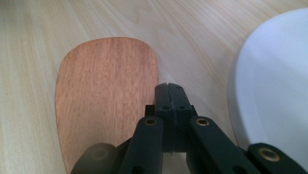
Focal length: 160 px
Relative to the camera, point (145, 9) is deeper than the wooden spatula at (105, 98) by 5 cm.
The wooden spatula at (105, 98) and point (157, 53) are 6 cm apart.
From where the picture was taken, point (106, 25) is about 16 cm away.
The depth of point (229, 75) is 12 cm.
